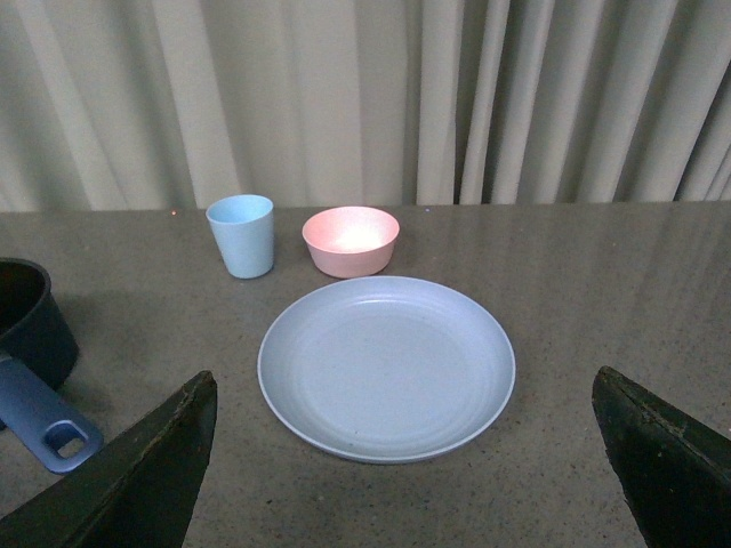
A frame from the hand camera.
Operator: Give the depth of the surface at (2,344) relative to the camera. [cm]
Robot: approximately 34.9 centimeters
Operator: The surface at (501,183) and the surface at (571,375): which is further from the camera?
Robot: the surface at (501,183)
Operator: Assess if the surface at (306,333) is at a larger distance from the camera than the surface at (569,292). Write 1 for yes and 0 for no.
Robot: 0
